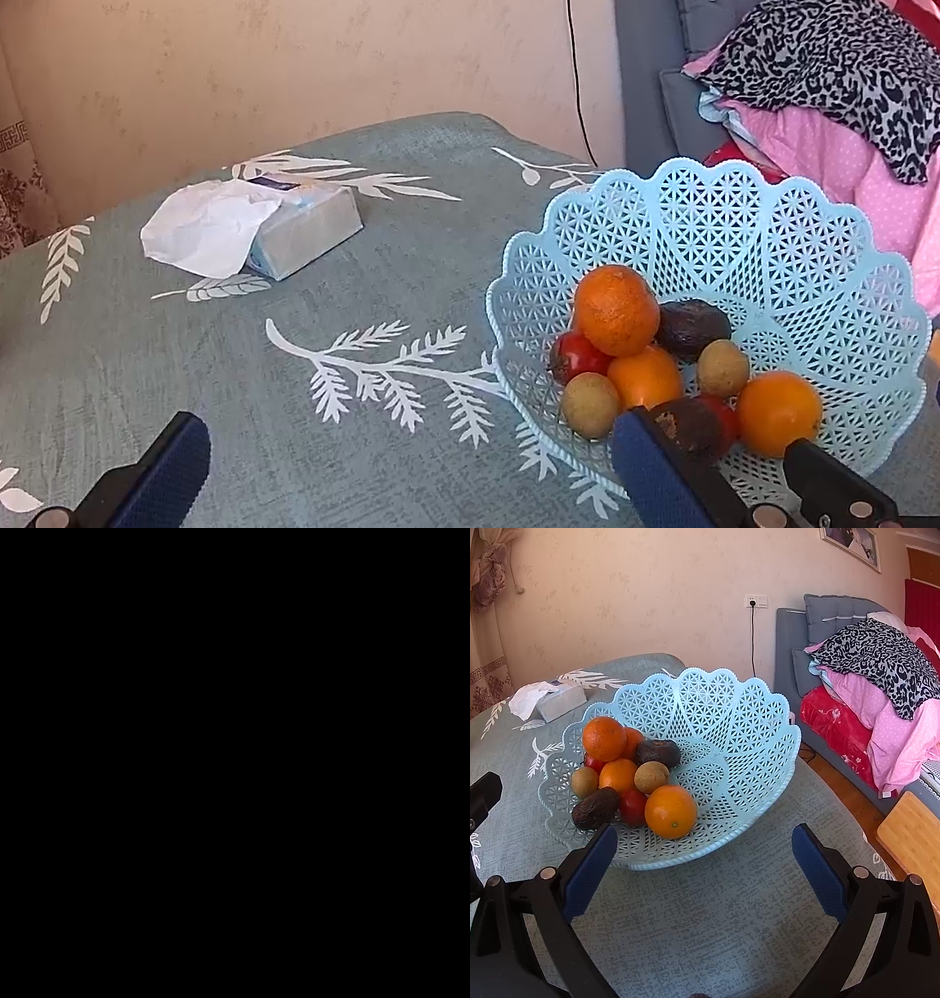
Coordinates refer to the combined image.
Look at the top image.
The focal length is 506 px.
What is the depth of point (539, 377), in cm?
21.3
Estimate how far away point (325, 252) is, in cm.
39.6
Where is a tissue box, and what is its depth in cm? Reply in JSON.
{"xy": [301, 228], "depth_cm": 37.1}
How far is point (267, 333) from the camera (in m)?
0.32
